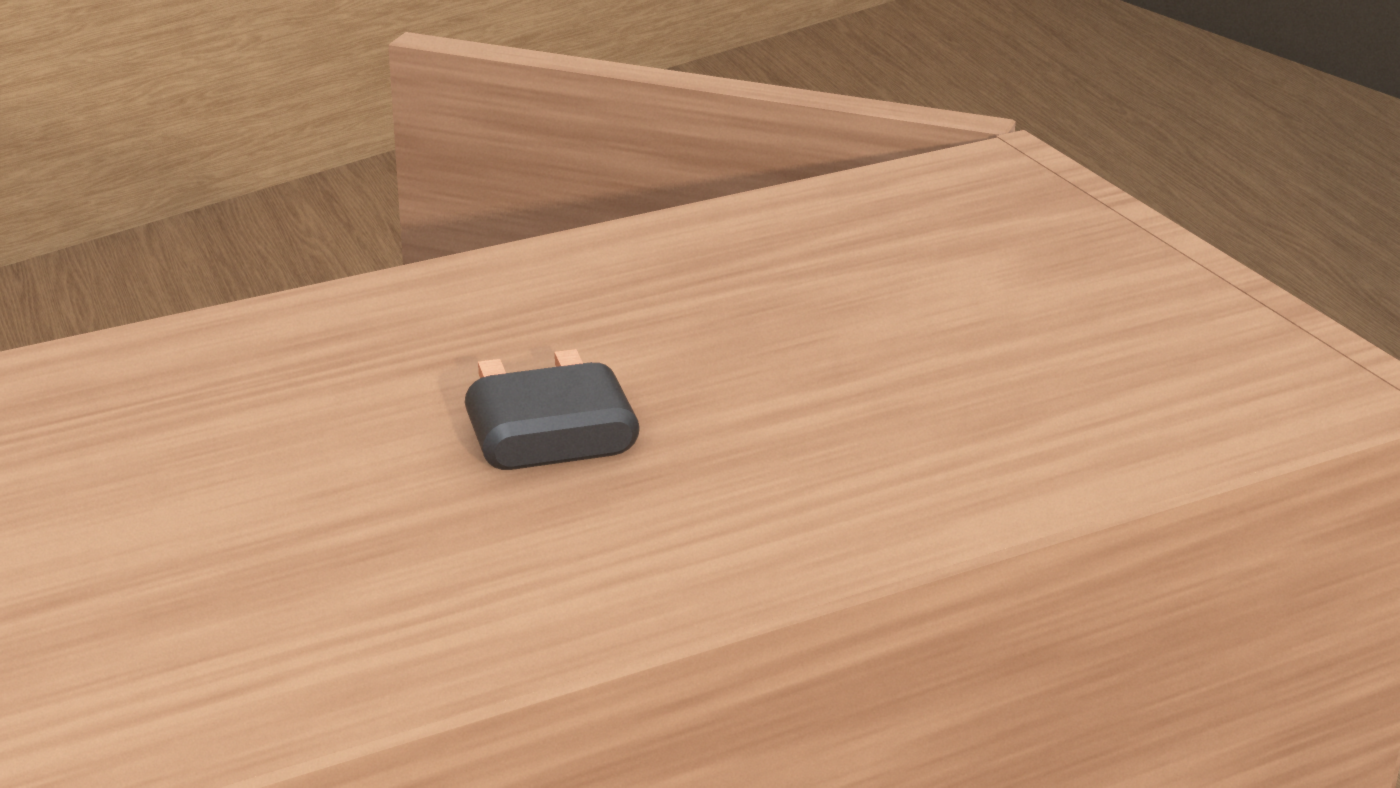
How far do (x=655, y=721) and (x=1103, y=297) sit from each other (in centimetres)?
23.2

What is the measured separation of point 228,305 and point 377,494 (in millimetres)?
121

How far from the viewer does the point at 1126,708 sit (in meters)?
0.613

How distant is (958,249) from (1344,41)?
382.3cm

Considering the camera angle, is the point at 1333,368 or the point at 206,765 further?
the point at 1333,368

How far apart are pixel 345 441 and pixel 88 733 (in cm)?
13.3

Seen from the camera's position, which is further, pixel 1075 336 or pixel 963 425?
pixel 1075 336

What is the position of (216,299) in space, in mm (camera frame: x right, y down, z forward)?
(-755, -148, 3508)

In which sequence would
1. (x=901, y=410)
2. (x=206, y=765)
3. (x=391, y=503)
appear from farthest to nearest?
(x=901, y=410) → (x=391, y=503) → (x=206, y=765)

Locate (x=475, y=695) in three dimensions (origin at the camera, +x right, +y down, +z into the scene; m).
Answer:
(-0.051, 0.069, 0.514)

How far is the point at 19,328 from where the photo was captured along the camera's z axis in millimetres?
3421

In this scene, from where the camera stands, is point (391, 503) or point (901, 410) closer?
point (391, 503)

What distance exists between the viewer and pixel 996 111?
418.6 centimetres

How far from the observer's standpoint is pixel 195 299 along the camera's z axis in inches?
138.08

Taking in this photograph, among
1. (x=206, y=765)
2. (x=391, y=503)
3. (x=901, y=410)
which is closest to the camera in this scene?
(x=206, y=765)

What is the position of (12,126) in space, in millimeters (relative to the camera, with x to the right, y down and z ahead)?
(-1077, -419, 3518)

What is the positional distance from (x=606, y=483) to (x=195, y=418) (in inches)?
4.70

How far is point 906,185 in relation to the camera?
0.759 metres

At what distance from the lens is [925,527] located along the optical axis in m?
0.576

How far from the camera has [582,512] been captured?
58.1 cm

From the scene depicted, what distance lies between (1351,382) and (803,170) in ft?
0.835

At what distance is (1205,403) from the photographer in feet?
2.074

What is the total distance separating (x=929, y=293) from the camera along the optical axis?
0.690 m
